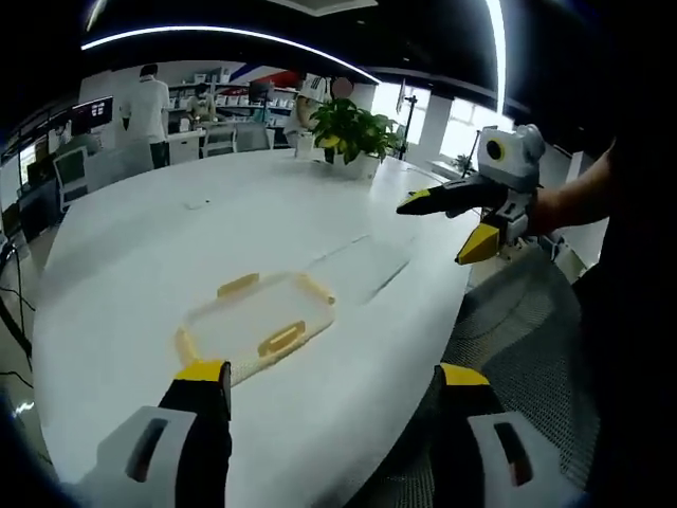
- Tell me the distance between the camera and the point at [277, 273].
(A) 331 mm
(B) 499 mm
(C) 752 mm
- (A)
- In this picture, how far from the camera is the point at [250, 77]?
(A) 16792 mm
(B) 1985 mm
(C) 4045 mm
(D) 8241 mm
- (C)
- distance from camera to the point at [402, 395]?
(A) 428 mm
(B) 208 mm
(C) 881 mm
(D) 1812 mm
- (B)
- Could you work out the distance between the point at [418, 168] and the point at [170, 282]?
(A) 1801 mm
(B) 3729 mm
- (A)
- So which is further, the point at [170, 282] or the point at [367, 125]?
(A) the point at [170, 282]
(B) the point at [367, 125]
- (B)
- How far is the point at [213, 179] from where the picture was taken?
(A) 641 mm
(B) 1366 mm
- (A)
